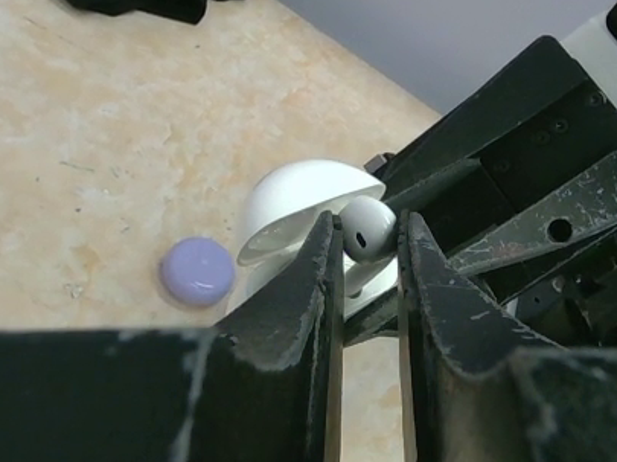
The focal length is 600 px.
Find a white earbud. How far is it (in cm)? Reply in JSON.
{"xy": [367, 218], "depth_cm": 14.3}
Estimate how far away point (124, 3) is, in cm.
56.2
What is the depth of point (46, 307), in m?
0.36
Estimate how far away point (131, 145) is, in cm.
47.3
